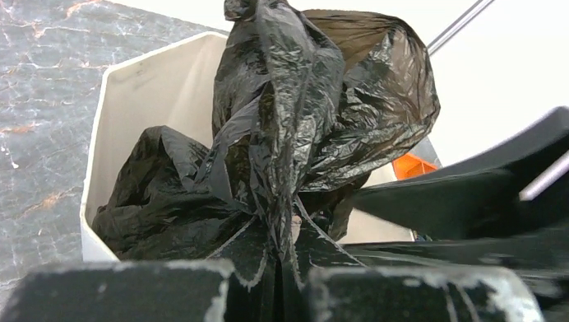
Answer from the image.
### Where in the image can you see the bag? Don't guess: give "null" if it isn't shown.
(x=302, y=103)

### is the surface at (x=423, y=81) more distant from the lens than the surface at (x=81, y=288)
Yes

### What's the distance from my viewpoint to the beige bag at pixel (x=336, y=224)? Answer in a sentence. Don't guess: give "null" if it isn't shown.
null

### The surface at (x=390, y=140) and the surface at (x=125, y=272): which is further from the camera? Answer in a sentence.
The surface at (x=390, y=140) is farther.

